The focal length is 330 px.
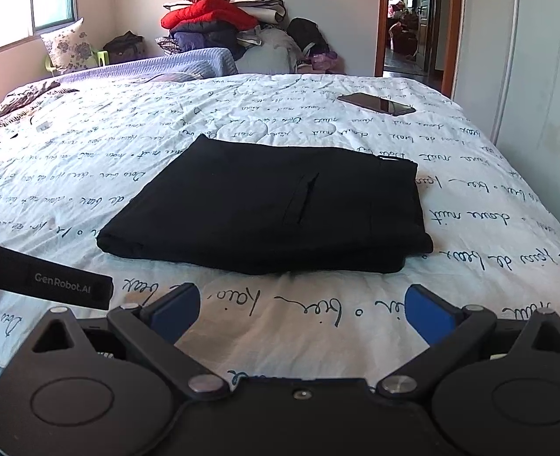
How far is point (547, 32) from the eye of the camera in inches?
19.95

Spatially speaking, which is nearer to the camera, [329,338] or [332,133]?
[329,338]

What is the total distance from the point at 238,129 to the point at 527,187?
1.486ft

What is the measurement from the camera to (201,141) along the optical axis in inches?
17.44

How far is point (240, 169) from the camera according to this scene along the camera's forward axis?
35.7cm

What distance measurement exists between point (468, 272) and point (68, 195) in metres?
0.475

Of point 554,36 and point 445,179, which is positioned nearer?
point 445,179

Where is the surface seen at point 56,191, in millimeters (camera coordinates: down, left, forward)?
(-48, 328, 393)

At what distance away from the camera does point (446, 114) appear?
1.778 ft

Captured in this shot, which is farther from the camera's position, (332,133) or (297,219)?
(332,133)

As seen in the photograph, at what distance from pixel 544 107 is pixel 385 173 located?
2.190 ft

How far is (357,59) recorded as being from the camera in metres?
2.507

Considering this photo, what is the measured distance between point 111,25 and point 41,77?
106.2cm

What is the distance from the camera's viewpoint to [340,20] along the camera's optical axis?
231.6 cm

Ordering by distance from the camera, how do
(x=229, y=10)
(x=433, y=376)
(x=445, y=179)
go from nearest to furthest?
1. (x=433, y=376)
2. (x=445, y=179)
3. (x=229, y=10)

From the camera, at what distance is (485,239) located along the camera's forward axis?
0.862 ft

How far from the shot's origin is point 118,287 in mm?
244

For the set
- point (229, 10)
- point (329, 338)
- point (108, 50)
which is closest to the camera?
point (329, 338)

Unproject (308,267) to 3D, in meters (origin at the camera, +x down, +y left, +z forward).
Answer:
(0.031, -0.022, 0.253)

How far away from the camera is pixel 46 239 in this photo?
0.297 metres

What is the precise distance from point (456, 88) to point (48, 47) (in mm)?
3008

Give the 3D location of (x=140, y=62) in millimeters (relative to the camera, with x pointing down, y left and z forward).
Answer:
(-834, 732, 1417)

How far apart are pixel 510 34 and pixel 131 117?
3.725 feet
